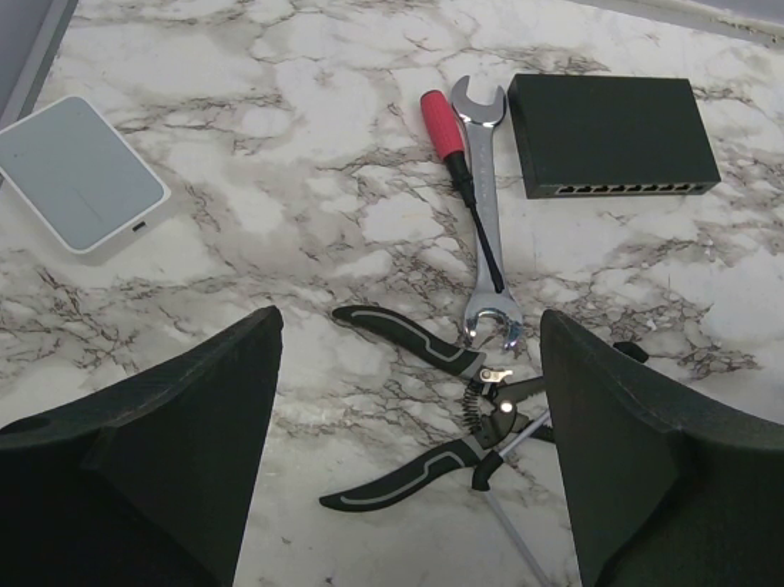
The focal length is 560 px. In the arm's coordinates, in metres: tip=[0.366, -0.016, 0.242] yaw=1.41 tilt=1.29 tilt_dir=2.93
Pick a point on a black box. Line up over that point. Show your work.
Black box: pixel (593, 134)
Where the gripper would land: (356, 422)
Error right in the image ≈ 0.169 m
Error up in the image ≈ 0.218 m
Image right, in the arm's axes = (cos(yaw), sin(yaw)) = (cos(1.41), sin(1.41)) = (0.160, 0.987)
Image up, in the arm's axes = (-sin(yaw), cos(yaw)) = (-0.987, 0.160)
Move = error right * image right + error up * image up = 0.169 * (0.160, 0.987) + 0.218 * (-0.987, 0.160) = (-0.188, 0.202) m
Target = tip + move = (0.366, -0.016) + (-0.188, 0.202) = (0.178, 0.186) m
Length of the move = sqrt((-0.188)^2 + 0.202^2) = 0.276 m
Lined up before the move (within 0.02 m)? 0.276 >= 0.02, so no
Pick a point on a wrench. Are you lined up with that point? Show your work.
Wrench: pixel (489, 302)
Where the gripper would land: (356, 422)
Error right in the image ≈ 0.086 m
Error up in the image ≈ 0.082 m
Image right, in the arm's axes = (cos(yaw), sin(yaw)) = (cos(1.41), sin(1.41)) = (0.160, 0.987)
Image up, in the arm's axes = (-sin(yaw), cos(yaw)) = (-0.987, 0.160)
Move = error right * image right + error up * image up = 0.086 * (0.160, 0.987) + 0.082 * (-0.987, 0.160) = (-0.067, 0.098) m
Target = tip + move = (0.366, -0.016) + (-0.067, 0.098) = (0.299, 0.082) m
Length of the move = sqrt((-0.067)^2 + 0.098^2) = 0.119 m
Lined up (within 0.02 m)? 0.119 >= 0.02, so no
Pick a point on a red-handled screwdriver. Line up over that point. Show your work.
Red-handled screwdriver: pixel (441, 123)
Where the gripper would land: (356, 422)
Error right in the image ≈ 0.050 m
Error up in the image ≈ 0.219 m
Image right, in the arm's axes = (cos(yaw), sin(yaw)) = (cos(1.41), sin(1.41)) = (0.160, 0.987)
Image up, in the arm's axes = (-sin(yaw), cos(yaw)) = (-0.987, 0.160)
Move = error right * image right + error up * image up = 0.050 * (0.160, 0.987) + 0.219 * (-0.987, 0.160) = (-0.208, 0.084) m
Target = tip + move = (0.366, -0.016) + (-0.208, 0.084) = (0.158, 0.068) m
Length of the move = sqrt((-0.208)^2 + 0.084^2) = 0.224 m
Lined up before the move (within 0.02 m)? 0.224 >= 0.02, so no
